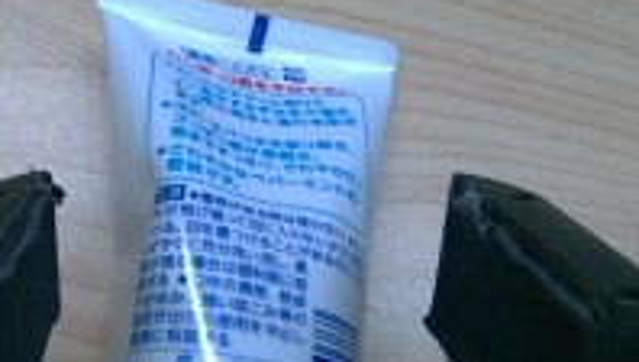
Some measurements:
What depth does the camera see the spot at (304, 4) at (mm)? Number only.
161
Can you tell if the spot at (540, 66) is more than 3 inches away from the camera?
Yes.
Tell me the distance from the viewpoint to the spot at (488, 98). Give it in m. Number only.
0.162
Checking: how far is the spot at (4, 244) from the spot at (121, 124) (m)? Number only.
0.047
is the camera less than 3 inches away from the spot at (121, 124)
No.
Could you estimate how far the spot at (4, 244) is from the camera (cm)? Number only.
7.5
